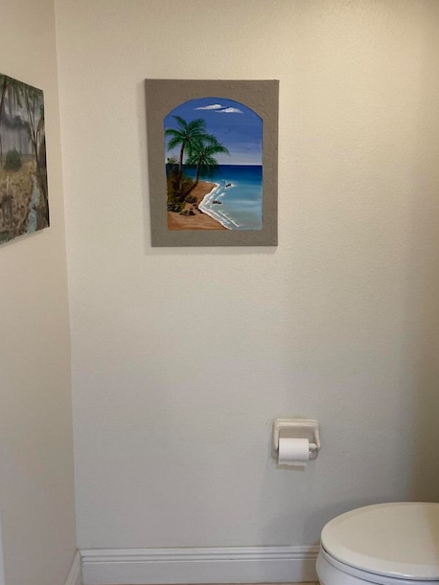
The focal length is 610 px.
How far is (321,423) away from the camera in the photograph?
215cm

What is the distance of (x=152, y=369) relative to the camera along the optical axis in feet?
6.96

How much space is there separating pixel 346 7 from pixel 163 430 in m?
1.52

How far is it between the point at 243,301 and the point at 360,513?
767mm

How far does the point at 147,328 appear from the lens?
6.88ft

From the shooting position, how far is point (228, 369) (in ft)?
6.95

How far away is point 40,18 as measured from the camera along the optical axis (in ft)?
5.81

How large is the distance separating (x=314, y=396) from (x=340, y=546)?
58 cm

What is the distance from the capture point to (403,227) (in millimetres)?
2021

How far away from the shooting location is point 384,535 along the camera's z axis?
170 cm

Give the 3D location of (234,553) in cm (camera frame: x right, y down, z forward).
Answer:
(5, 96, 222)

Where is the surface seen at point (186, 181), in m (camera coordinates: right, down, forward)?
(-0.11, -0.36, 1.99)

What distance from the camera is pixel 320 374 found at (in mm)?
2118

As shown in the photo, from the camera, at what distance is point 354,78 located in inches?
76.2

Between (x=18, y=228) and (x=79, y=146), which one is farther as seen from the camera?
(x=79, y=146)

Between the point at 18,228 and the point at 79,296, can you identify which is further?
the point at 79,296

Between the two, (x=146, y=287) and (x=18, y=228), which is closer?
(x=18, y=228)

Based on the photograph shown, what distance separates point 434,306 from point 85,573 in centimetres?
158

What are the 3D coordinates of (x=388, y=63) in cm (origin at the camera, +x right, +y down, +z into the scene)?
(54, -73, 193)

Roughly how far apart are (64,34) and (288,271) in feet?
3.37

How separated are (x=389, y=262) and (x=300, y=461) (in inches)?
29.2
